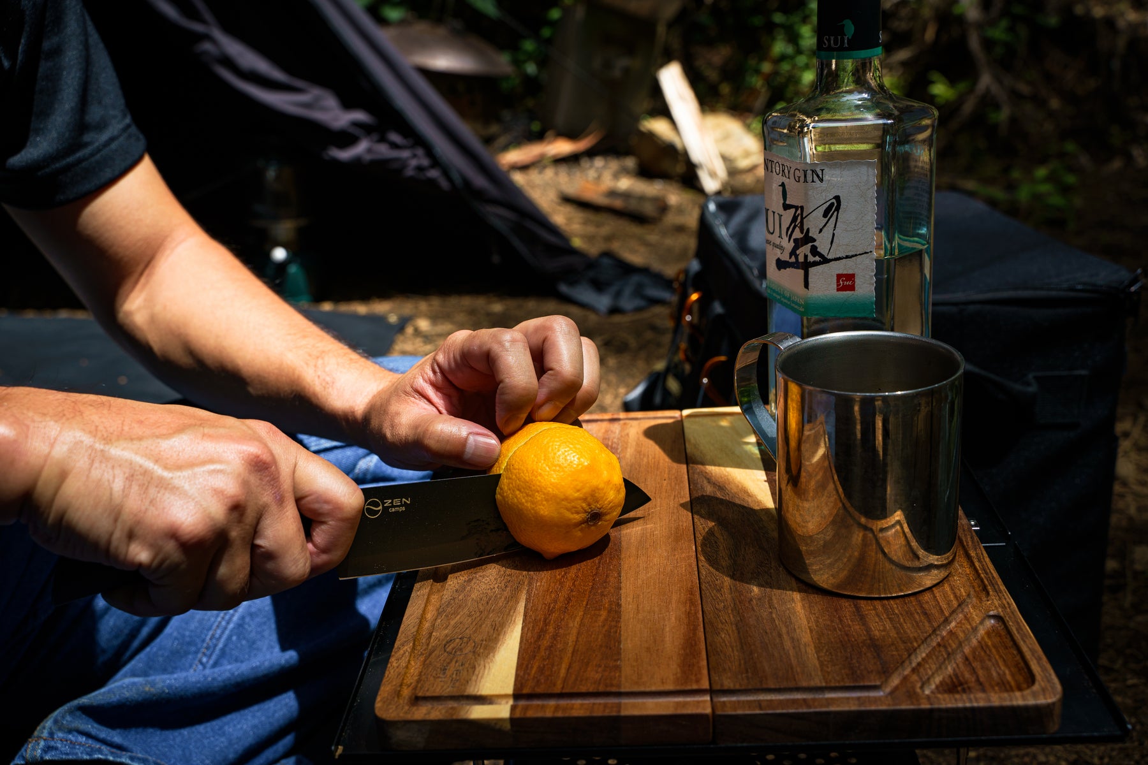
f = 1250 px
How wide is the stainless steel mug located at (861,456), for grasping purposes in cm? About 7.8cm, judging by the image.
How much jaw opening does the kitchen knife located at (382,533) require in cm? 3.9cm wide.
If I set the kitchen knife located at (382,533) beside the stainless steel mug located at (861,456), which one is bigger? I'd go with the kitchen knife.
